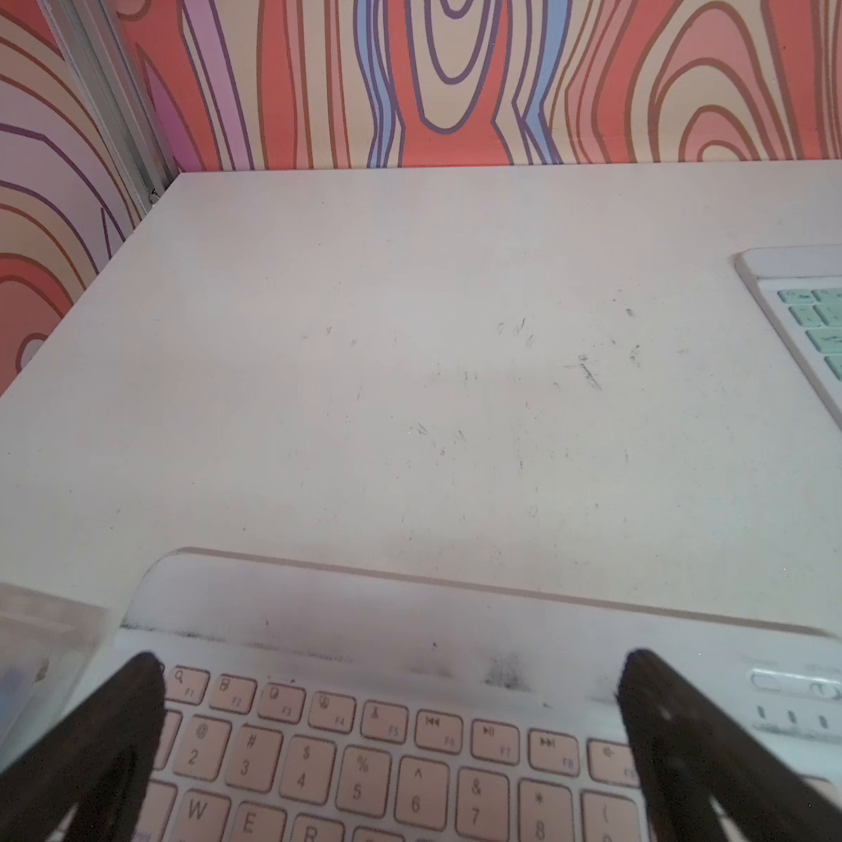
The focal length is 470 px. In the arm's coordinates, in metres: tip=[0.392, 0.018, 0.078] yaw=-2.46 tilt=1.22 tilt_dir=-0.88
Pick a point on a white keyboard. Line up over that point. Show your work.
White keyboard: pixel (385, 709)
Where the gripper would land: (401, 745)
Error right in the picture ≈ -0.004 m
Error up in the picture ≈ 0.010 m
Picture right, in the arm's axes = (cos(yaw), sin(yaw)) = (cos(-2.46), sin(-2.46)) = (-0.777, -0.630)
Picture up, in the arm's axes = (-sin(yaw), cos(yaw)) = (0.630, -0.777)
Move = error right * picture right + error up * picture up = -0.004 * (-0.777, -0.630) + 0.010 * (0.630, -0.777) = (0.009, -0.005) m
New position = tip + move = (0.392, 0.018) + (0.009, -0.005) = (0.401, 0.013) m
Distance to move = sqrt(0.009^2 + (-0.005)^2) = 0.010 m
Already lined up (within 0.02 m)? 0.010 < 0.02, so yes
